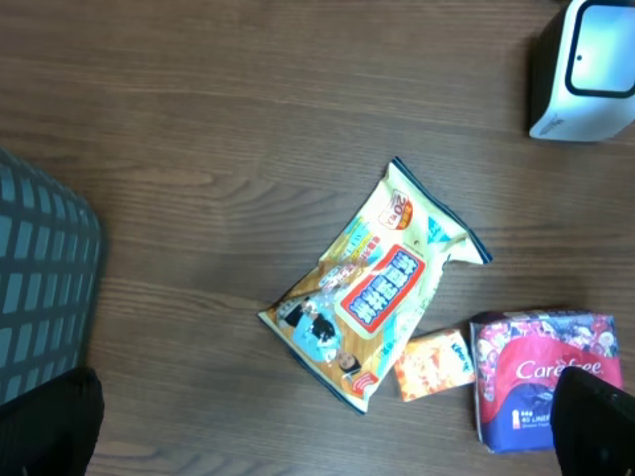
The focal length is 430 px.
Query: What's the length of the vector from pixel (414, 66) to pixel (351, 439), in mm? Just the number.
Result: 402
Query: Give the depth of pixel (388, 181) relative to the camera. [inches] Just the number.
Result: 17.3
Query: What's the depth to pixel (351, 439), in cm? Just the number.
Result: 43.3
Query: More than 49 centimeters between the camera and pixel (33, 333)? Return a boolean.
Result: False
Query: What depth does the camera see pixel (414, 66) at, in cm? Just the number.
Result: 47.2
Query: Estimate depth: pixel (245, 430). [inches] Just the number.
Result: 17.0
